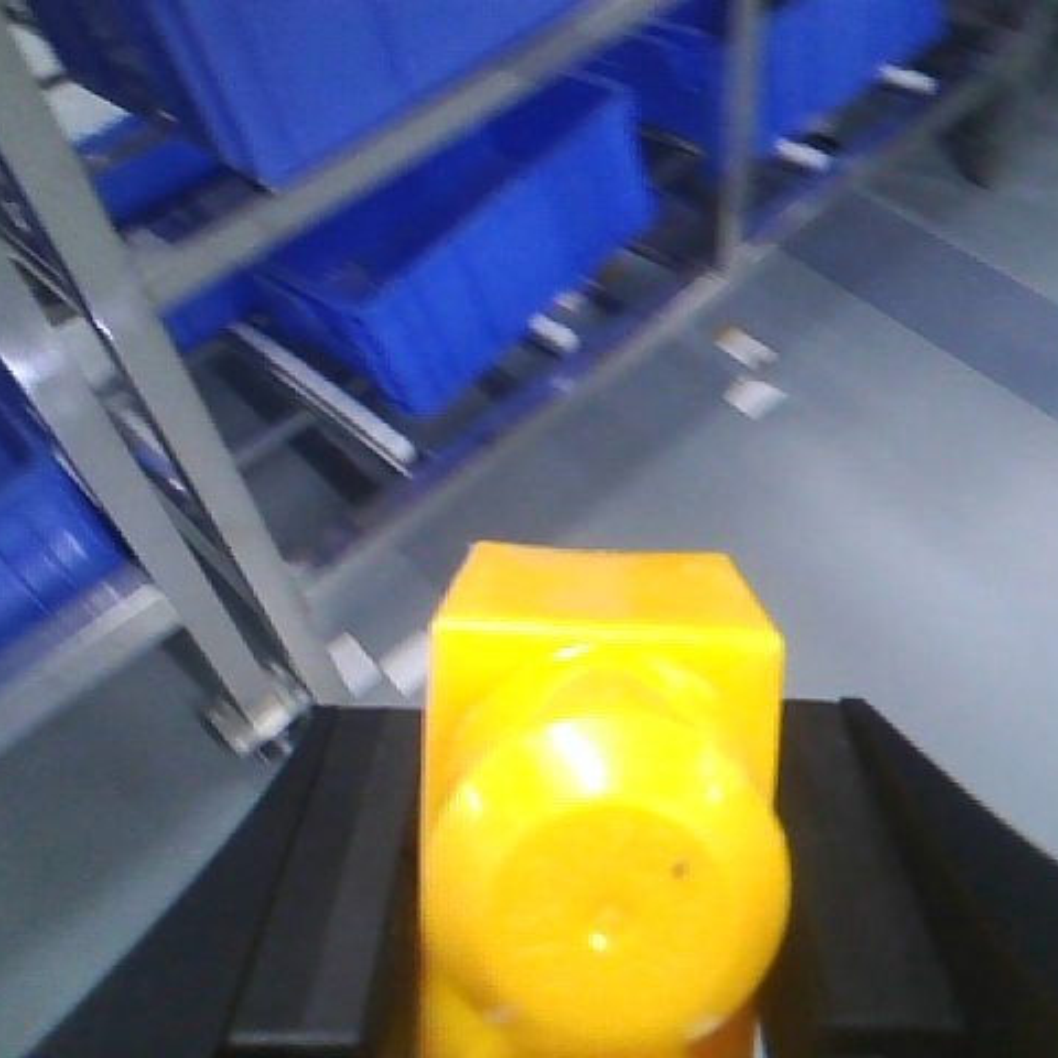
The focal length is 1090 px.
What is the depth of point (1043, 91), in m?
1.950
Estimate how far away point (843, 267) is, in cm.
170.0
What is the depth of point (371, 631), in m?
1.341
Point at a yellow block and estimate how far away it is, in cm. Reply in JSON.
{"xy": [607, 849], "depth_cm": 8.0}
